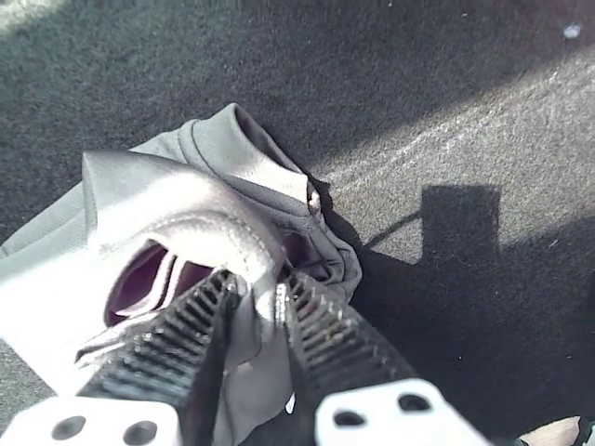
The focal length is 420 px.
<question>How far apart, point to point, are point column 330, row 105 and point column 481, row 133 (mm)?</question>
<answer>About 66 mm.</answer>
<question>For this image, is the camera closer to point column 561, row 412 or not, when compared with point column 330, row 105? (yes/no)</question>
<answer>No.</answer>
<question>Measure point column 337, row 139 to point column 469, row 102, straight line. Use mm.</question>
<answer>About 58 mm.</answer>
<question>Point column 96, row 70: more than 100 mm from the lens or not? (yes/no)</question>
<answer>Yes.</answer>
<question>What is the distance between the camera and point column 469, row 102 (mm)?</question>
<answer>About 179 mm.</answer>
